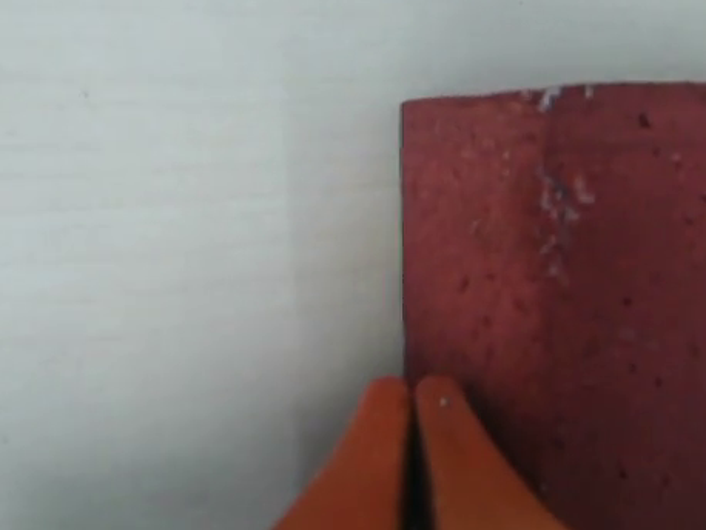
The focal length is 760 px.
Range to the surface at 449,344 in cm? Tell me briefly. Roughly 11.8 cm.
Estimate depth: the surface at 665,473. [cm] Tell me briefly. Approximately 9.7 cm.
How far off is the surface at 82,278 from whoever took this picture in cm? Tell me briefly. Estimated at 12.3 cm.
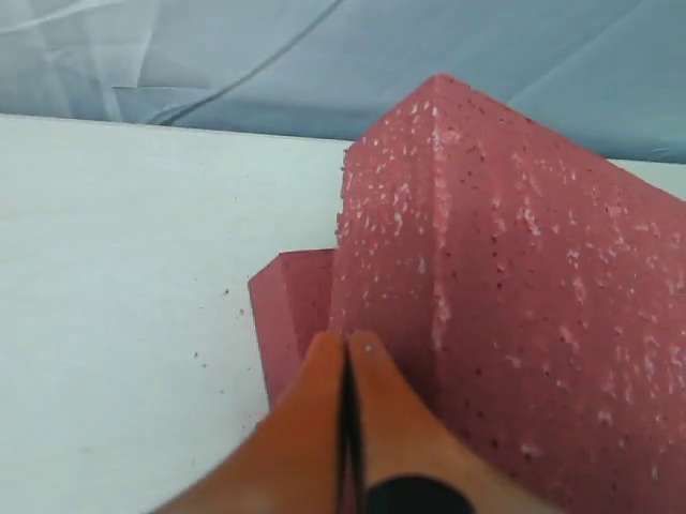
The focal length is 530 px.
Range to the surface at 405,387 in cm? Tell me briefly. Roughly 9.0 cm.
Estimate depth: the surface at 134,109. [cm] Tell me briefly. Approximately 27.7 cm.
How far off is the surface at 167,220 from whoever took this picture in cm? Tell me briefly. Estimated at 25.6 cm.
